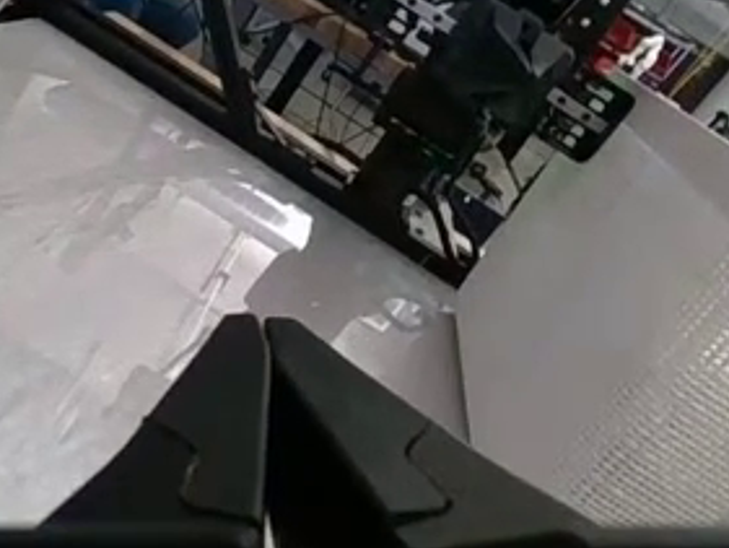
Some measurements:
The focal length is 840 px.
Question: Depth order question: does the point at x=447, y=328 come after the point at x=431, y=510 going away from the camera? Return a boolean.
Answer: true

Question: Quick sanity check: the point at x=678, y=354 more than 20 centimeters out from the camera? Return a boolean.
Answer: true

Question: The point at x=84, y=450: more than 10 centimeters from the lens or not? Return a boolean.
Answer: true

Question: I need to know which is nearer the camera, the point at x=434, y=164 or the point at x=255, y=486. Tell me briefly.
Answer: The point at x=255, y=486 sits closer.

Question: Estimate depth: the point at x=216, y=455. Tell me briefly.
Answer: Its depth is about 6.9 centimeters.

